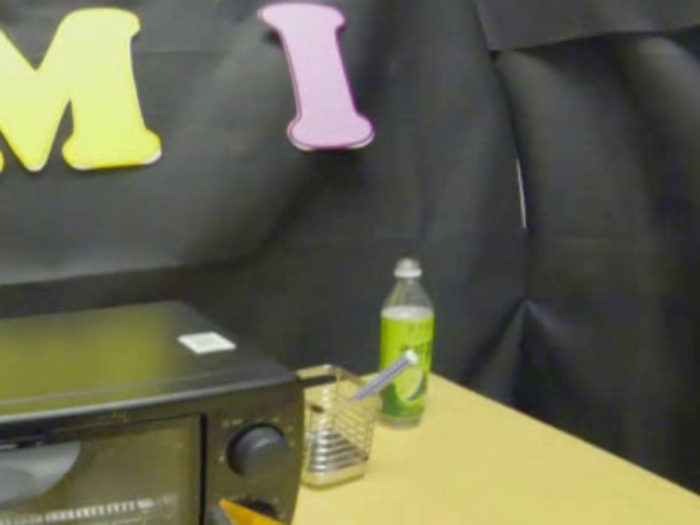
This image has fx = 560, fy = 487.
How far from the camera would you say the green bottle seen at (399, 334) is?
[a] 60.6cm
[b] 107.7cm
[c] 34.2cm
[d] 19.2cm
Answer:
[a] 60.6cm
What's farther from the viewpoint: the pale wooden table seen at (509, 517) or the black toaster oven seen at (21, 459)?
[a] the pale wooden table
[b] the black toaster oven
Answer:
[a] the pale wooden table
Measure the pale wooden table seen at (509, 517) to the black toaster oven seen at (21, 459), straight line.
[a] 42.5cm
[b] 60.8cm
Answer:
[a] 42.5cm
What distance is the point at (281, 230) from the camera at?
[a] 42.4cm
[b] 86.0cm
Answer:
[b] 86.0cm
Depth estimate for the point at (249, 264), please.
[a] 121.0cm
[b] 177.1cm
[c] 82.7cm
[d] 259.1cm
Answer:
[c] 82.7cm
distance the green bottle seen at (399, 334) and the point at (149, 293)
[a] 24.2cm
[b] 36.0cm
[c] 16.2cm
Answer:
[b] 36.0cm
